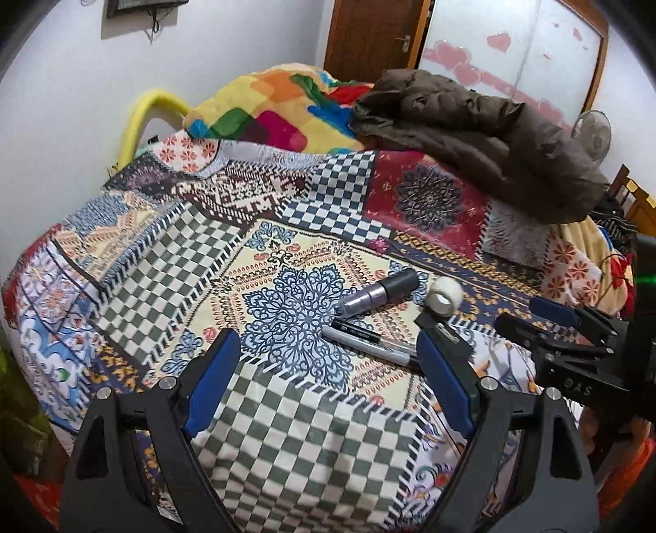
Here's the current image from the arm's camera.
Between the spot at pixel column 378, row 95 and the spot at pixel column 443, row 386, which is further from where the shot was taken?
spot at pixel column 378, row 95
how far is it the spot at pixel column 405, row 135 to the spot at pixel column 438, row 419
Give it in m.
0.449
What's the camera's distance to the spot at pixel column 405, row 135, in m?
0.412
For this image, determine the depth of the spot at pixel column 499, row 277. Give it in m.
0.305
